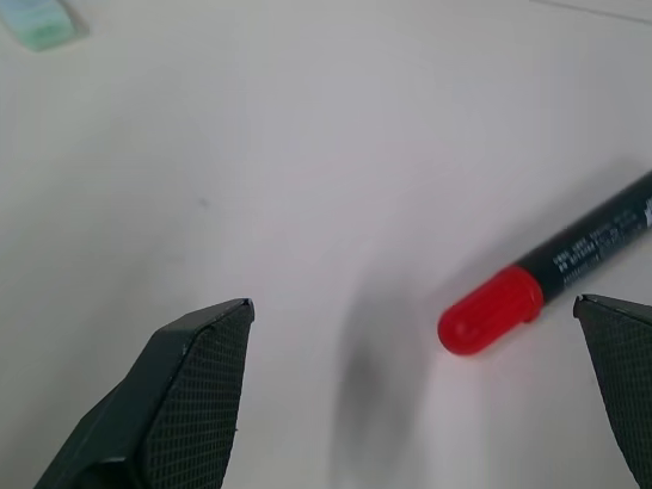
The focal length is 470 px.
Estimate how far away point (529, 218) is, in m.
0.171
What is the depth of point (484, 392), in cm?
13.6
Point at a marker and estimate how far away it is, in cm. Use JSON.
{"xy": [512, 298], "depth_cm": 13.2}
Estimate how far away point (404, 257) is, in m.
0.159
